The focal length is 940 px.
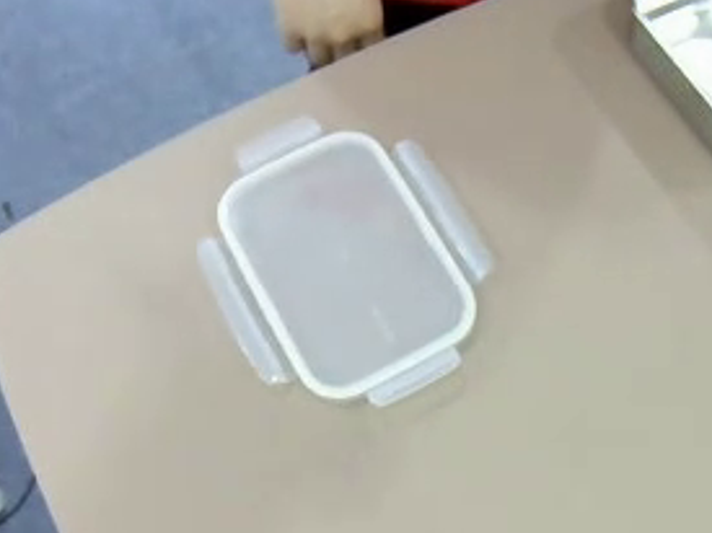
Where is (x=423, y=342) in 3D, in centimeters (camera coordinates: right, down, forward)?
(4.5, 5.1, 62.4)

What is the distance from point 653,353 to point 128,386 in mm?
361

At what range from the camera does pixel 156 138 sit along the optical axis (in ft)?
5.755

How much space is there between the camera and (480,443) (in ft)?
1.952

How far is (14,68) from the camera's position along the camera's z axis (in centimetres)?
186.2

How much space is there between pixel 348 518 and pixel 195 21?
1479 millimetres

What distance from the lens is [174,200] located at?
0.693m

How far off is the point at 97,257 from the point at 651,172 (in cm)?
41.1

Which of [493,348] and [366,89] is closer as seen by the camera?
[493,348]

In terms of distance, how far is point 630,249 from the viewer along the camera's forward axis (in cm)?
64.5

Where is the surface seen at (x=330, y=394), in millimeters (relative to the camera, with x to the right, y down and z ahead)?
(-17, 82, 607)

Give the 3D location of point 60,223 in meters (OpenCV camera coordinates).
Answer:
(-0.225, -0.037, 0.695)

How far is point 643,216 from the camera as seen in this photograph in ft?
2.151

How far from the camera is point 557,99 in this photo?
70.2cm

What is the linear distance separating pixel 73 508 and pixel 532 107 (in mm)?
439

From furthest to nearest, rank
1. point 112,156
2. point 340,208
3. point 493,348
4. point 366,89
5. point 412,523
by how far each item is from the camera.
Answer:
point 112,156
point 366,89
point 340,208
point 493,348
point 412,523

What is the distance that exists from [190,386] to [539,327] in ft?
0.789

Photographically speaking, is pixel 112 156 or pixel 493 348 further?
pixel 112 156

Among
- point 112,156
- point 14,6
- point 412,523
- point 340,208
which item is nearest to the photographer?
point 412,523

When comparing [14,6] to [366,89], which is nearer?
[366,89]

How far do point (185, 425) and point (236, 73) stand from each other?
1.281 m

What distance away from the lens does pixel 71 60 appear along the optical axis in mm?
1853

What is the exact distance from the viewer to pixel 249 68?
180.4 cm
